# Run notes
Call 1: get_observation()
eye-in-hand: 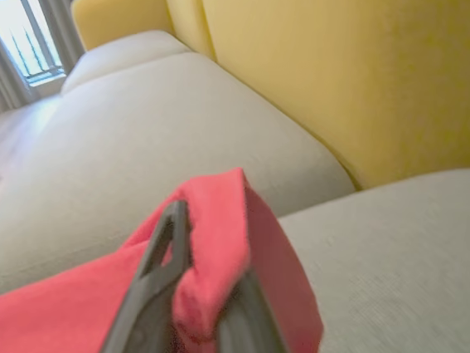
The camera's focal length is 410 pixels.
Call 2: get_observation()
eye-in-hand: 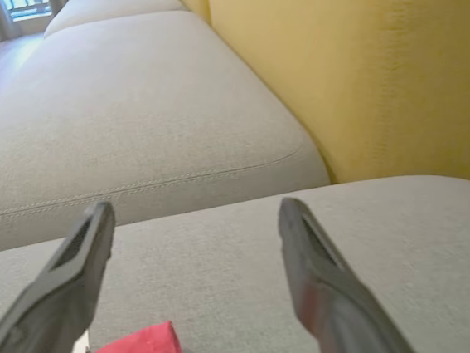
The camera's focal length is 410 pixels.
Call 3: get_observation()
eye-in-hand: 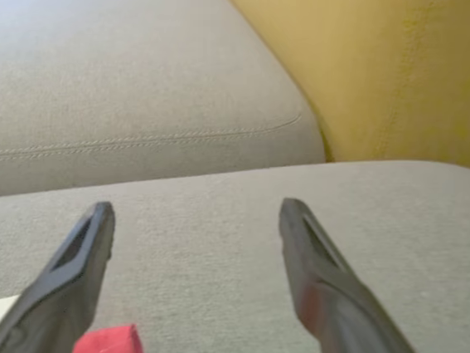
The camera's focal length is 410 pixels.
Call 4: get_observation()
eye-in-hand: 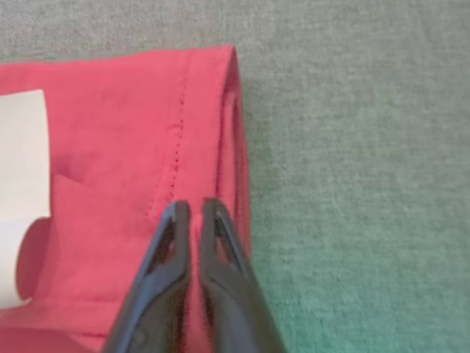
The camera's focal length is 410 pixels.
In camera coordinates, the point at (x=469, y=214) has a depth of 0.124 m.
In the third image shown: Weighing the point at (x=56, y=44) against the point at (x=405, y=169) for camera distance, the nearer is the point at (x=405, y=169).
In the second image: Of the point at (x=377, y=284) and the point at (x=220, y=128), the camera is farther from the point at (x=220, y=128).
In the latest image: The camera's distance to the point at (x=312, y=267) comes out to 0.122 m.
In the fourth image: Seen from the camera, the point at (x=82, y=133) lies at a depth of 0.126 m.
